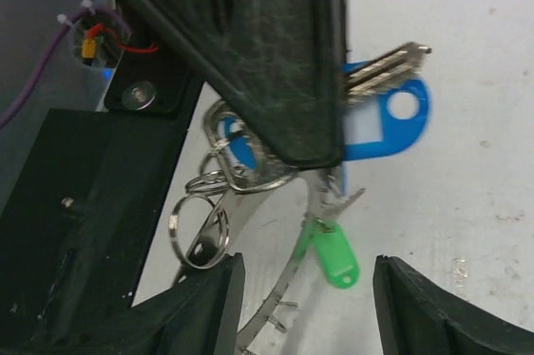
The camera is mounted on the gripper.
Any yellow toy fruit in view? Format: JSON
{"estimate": false}

